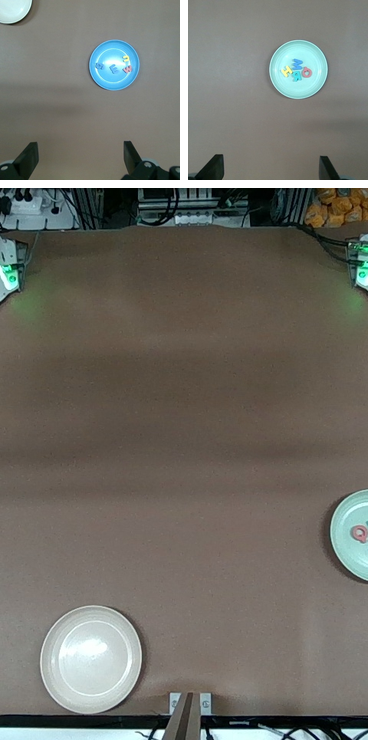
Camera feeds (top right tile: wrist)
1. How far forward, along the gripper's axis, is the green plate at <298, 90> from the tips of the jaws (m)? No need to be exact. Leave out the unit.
0.43
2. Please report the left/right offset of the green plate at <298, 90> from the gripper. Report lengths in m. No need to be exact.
0.07 to the right
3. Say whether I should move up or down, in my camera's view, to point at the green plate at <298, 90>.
up
